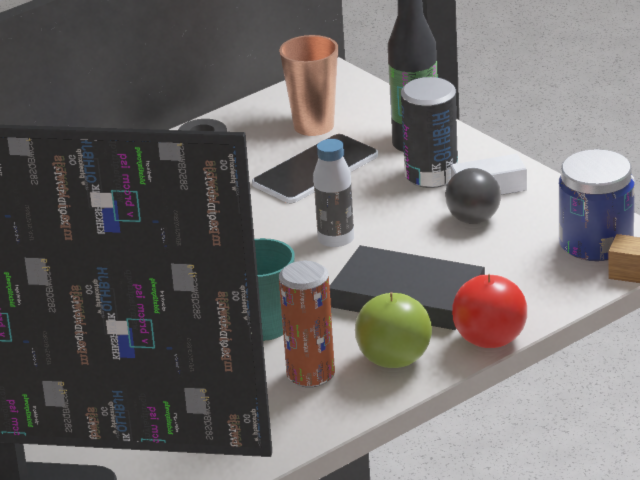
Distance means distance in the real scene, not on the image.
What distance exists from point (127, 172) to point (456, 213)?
0.740 meters

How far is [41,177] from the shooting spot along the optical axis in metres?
2.286

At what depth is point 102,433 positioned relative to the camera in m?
2.434

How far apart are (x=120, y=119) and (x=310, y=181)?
270mm

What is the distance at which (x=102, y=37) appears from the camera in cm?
306.4

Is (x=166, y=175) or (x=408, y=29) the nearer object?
(x=166, y=175)

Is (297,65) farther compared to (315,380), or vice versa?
(297,65)

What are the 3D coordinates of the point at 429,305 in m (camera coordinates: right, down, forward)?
(0.122, 0.073, 2.760)

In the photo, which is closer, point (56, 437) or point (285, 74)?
point (56, 437)

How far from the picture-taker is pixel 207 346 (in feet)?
7.733

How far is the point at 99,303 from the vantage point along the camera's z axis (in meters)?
2.351

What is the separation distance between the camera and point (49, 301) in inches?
92.90

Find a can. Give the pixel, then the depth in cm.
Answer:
(429,131), 298.1 cm

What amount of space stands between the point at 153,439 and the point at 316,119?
0.808 meters

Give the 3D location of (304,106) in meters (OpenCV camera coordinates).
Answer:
(-0.020, -0.168, 3.129)

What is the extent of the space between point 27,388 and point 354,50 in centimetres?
258.2

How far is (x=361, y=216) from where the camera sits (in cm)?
298.0

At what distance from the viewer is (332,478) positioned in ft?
12.013

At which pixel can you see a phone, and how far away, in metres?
(300, 168), 3.070 metres
